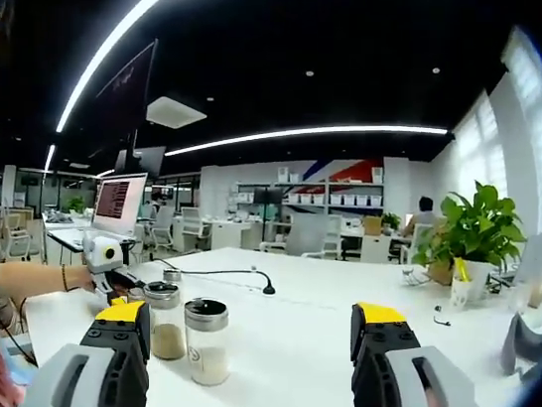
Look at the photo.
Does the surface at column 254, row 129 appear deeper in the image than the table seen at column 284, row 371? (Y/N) Y
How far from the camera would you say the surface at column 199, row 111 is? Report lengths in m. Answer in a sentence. The surface at column 199, row 111 is at a depth of 3.09 meters.
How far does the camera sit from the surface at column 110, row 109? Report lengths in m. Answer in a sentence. From the viewpoint of this photo, the surface at column 110, row 109 is 0.62 meters away.
